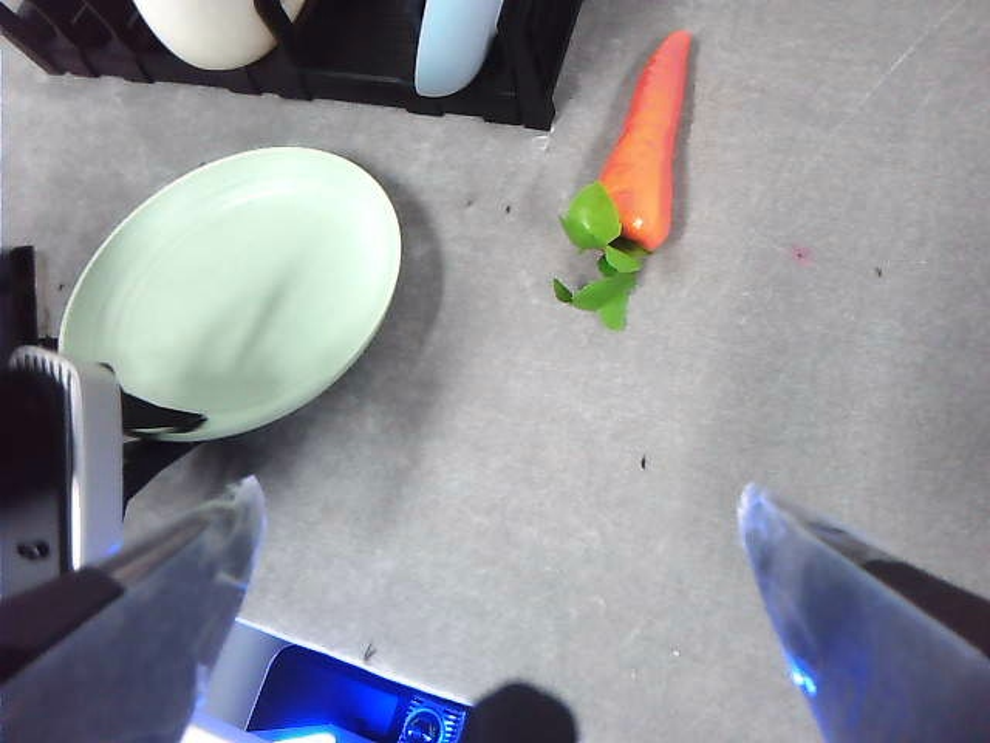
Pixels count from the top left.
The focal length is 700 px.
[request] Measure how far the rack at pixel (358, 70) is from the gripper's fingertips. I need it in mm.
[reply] ~378 mm
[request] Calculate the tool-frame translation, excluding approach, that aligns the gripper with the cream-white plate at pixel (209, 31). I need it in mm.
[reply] 158 mm left, 105 mm up
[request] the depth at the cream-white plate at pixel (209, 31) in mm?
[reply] ~374 mm
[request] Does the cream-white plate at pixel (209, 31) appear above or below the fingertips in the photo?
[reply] above
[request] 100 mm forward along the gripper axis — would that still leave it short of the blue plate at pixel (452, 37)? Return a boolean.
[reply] true
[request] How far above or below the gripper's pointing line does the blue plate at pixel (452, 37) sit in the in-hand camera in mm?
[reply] 97 mm up
